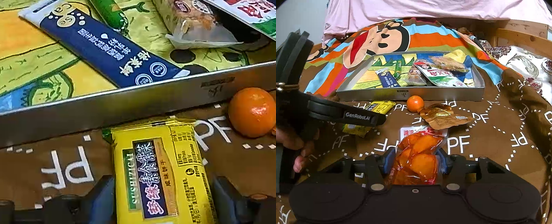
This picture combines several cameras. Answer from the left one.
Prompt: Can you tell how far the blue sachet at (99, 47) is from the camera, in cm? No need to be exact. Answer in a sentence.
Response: The distance from the camera to the blue sachet at (99, 47) is 24 cm.

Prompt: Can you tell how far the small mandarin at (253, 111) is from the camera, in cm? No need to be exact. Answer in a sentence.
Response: The distance from the camera to the small mandarin at (253, 111) is 19 cm.

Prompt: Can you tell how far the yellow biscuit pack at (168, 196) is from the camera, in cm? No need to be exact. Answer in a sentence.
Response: The distance from the camera to the yellow biscuit pack at (168, 196) is 14 cm.

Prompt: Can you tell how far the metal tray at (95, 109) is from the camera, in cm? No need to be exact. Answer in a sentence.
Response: The distance from the camera to the metal tray at (95, 109) is 18 cm.

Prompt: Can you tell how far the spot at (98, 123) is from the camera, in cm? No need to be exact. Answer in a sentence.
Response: The distance from the camera to the spot at (98, 123) is 19 cm.

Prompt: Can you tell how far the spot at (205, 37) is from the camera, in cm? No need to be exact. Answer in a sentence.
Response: The distance from the camera to the spot at (205, 37) is 23 cm.

